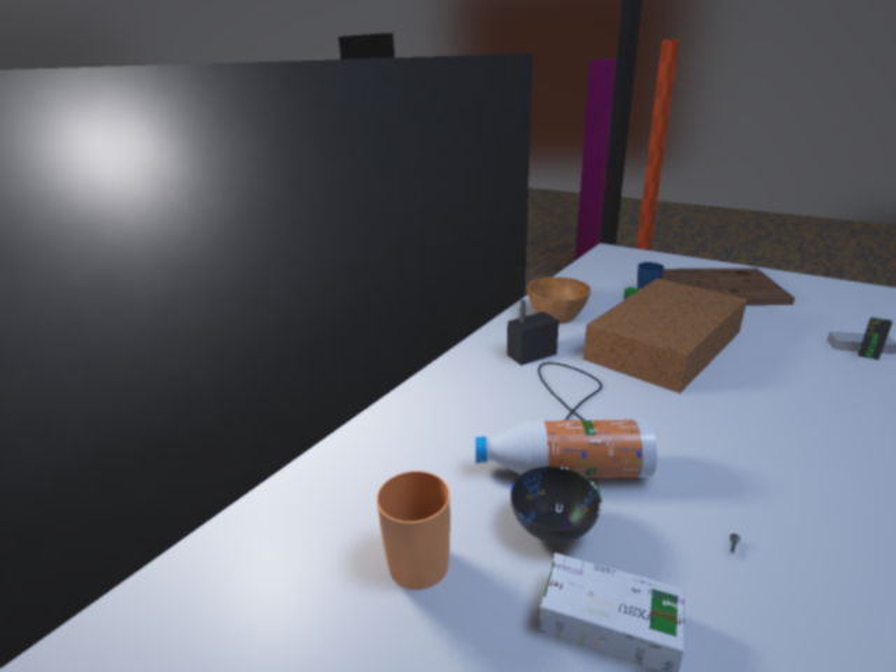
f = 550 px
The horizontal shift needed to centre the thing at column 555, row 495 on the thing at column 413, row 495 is 14.2 cm.
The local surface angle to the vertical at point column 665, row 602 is 90 deg.
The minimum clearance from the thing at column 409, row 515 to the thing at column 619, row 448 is 9.9 cm.
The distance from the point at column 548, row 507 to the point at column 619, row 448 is 10.0 cm.
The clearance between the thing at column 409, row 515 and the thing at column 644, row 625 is 9.3 cm.
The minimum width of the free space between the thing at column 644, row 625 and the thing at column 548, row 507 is 1.7 cm.
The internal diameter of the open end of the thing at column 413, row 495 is 6.3 cm.
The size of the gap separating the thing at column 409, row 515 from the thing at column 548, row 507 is 6.5 cm.
